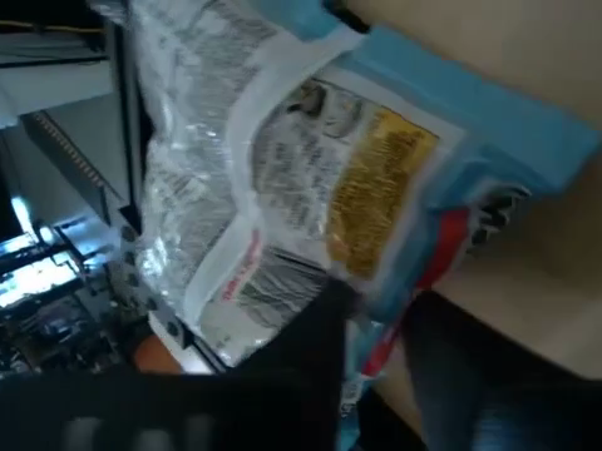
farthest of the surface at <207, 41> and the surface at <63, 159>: the surface at <63, 159>
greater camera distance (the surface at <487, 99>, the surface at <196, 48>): the surface at <196, 48>
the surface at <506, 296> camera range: 9.3 cm
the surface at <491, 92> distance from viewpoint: 7.2 cm
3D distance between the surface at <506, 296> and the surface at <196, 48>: 9.8 cm
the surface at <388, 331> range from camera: 8.9 cm
